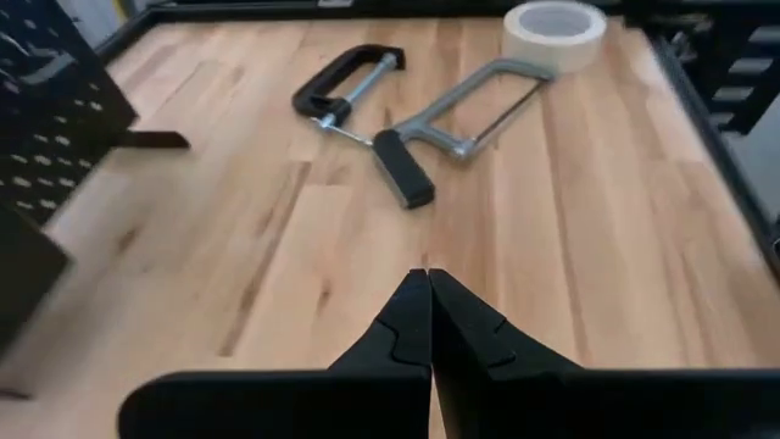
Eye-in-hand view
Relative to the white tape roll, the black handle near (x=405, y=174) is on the left in the image.
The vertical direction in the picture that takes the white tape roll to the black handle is down.
